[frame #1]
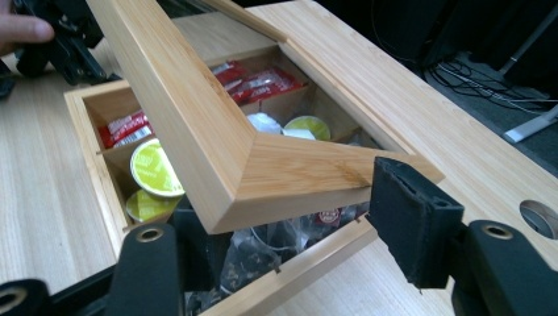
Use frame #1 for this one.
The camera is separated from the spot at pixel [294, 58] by 31.9 cm.
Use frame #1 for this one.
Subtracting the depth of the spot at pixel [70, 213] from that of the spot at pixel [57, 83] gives 9.7 cm.
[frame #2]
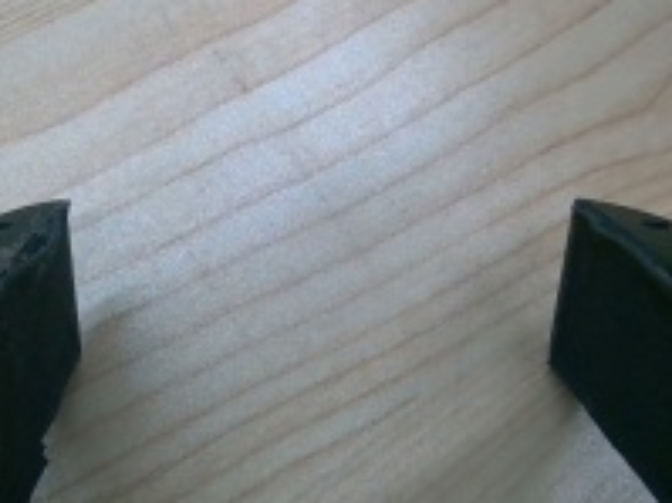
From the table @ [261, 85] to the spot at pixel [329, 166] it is 1.9 cm.
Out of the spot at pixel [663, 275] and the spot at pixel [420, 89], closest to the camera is the spot at pixel [663, 275].
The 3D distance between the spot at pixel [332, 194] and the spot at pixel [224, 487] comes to 4.6 cm.
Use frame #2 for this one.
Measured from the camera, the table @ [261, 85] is 12.1 cm away.
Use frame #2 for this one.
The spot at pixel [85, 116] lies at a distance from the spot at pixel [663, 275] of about 8.7 cm.
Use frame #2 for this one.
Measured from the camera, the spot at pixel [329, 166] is 11.6 cm away.
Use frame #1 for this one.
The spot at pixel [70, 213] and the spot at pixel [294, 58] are 26.7 cm apart.
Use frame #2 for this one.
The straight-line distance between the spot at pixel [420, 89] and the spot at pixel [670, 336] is 6.2 cm.
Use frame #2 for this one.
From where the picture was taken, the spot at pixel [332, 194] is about 11.4 cm away.
